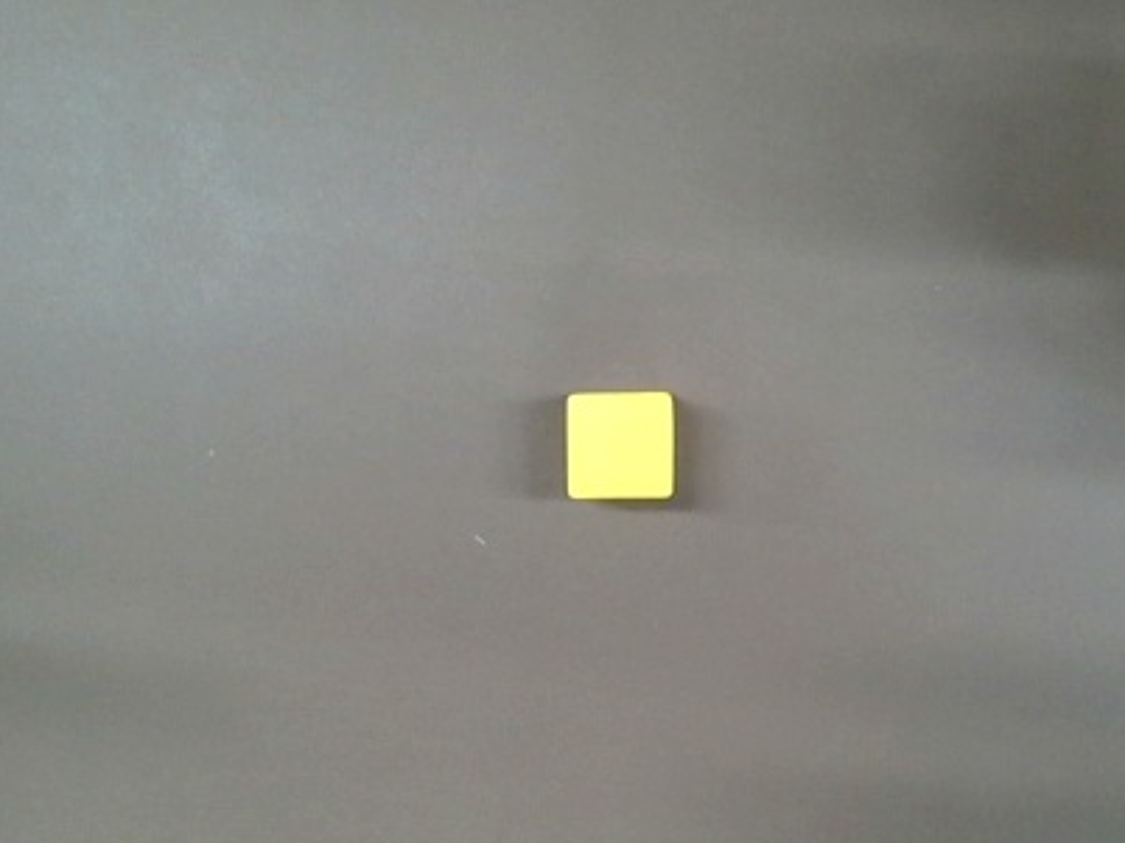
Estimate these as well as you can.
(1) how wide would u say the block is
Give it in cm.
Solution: The block: about 5.0 cm.
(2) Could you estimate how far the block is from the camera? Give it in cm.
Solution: It's 51.2 cm away.
